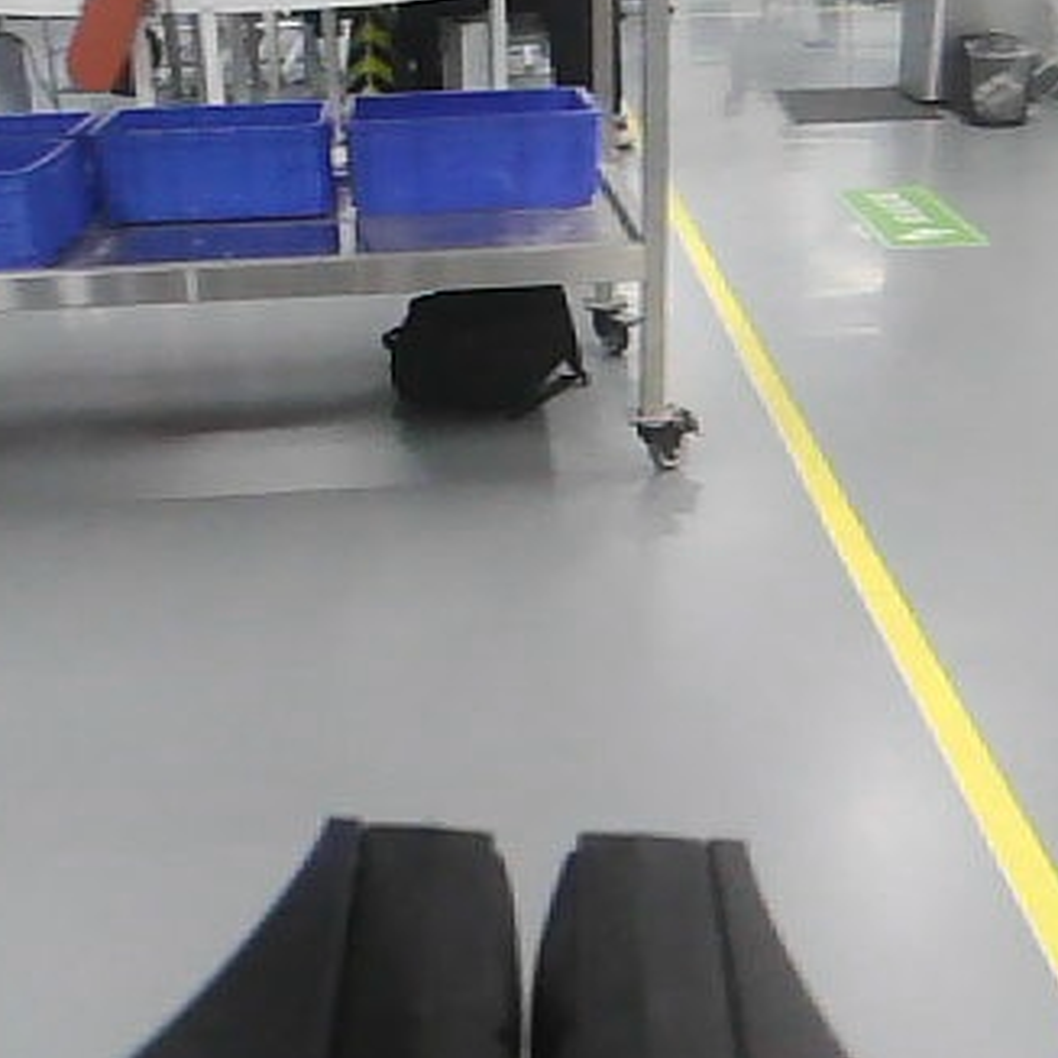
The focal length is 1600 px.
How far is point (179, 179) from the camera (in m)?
2.77
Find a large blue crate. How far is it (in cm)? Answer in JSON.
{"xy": [205, 160], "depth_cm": 276.1}
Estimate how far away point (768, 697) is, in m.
1.96
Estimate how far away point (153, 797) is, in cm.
179.9
